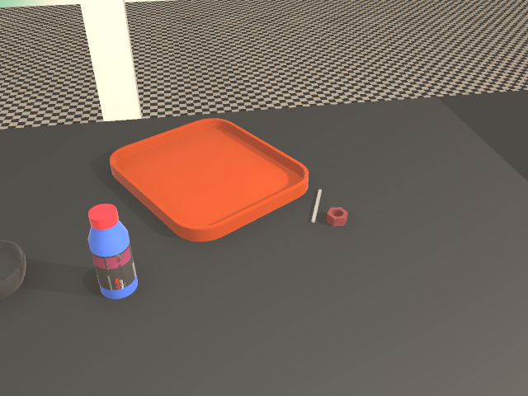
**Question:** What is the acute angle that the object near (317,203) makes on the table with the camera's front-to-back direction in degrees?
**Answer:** 12

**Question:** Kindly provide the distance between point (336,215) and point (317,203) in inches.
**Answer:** 1.4

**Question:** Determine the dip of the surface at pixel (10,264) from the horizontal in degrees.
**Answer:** 0

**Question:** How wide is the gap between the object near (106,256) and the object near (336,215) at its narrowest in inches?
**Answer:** 10.6

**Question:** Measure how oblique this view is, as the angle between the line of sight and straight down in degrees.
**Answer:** 54

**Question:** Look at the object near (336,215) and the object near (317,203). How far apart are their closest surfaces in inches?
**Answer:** 0.6

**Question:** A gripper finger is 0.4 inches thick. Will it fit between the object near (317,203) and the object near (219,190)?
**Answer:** yep

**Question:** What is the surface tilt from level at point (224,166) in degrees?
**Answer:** 0

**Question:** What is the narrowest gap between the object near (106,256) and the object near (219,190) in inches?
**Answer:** 3.5

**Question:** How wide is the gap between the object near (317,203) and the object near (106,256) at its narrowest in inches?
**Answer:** 9.8

